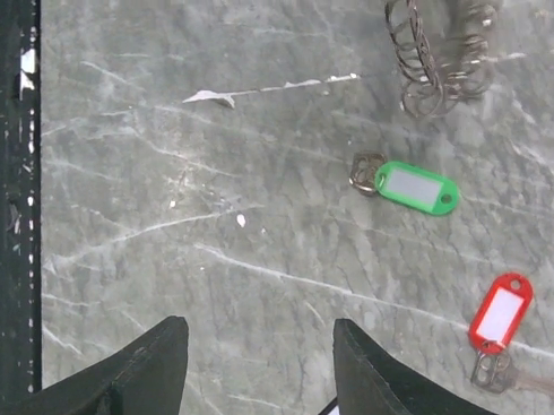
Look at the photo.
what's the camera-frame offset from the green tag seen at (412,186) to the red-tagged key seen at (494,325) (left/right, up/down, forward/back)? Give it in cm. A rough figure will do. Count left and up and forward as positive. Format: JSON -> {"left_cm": -4, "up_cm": -8, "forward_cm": -1}
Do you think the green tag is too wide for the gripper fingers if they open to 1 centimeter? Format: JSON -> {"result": true}
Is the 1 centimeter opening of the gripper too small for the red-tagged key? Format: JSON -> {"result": true}
